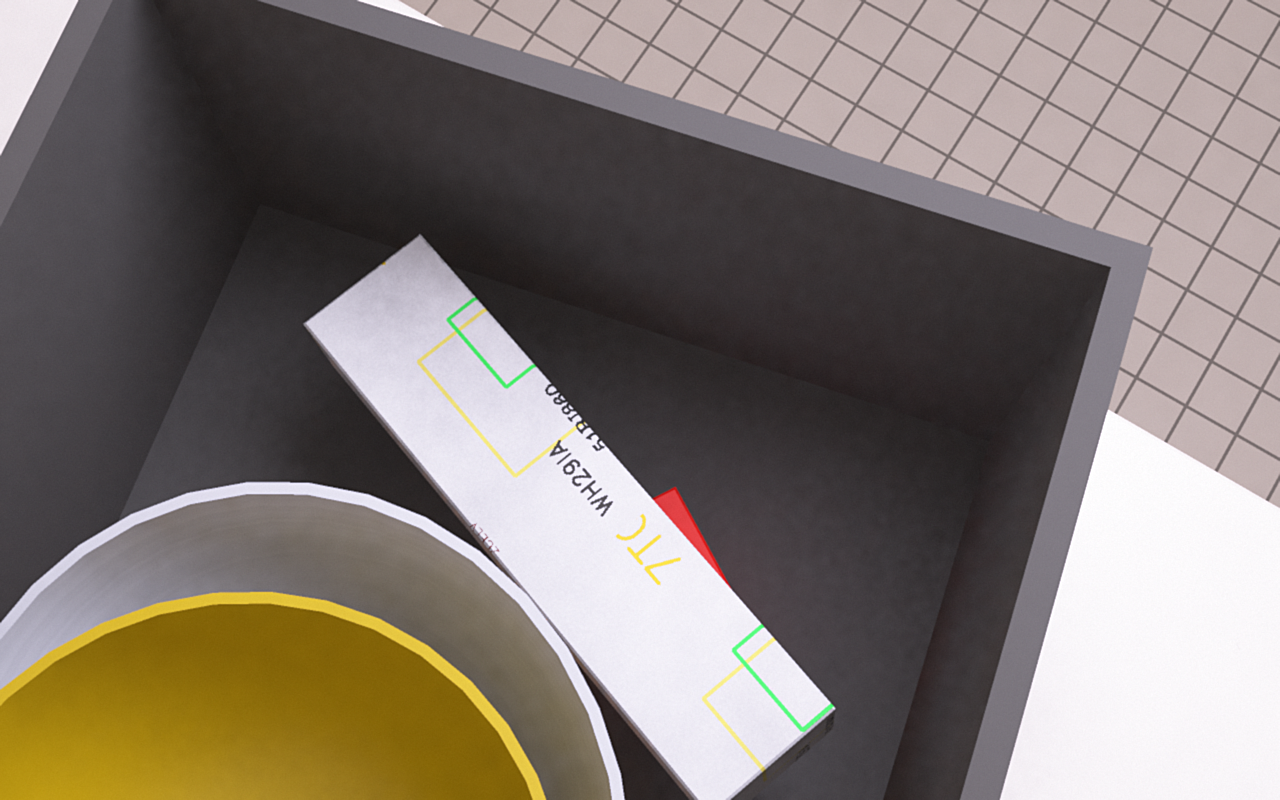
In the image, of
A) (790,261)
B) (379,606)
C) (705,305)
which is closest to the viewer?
(379,606)

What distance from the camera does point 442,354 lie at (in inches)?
21.09

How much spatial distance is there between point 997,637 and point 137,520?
226 millimetres

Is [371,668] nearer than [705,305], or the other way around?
[371,668]

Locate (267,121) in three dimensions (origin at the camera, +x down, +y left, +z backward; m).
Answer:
(-0.091, 0.121, -0.557)

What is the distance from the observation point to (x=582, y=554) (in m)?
0.510

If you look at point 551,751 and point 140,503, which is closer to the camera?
point 551,751

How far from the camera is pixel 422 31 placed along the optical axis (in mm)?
471

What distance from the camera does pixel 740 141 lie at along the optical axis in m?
0.461

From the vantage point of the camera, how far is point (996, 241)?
0.459 m

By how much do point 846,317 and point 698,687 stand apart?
13.1 centimetres

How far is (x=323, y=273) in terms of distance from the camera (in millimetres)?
629

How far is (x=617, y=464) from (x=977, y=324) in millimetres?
117

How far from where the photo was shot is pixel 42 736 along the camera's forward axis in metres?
0.442

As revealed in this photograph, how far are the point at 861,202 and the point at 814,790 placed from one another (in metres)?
0.214

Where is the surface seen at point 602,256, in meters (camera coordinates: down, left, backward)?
(-0.048, 0.012, -0.568)

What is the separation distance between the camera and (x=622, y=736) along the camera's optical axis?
1.899ft
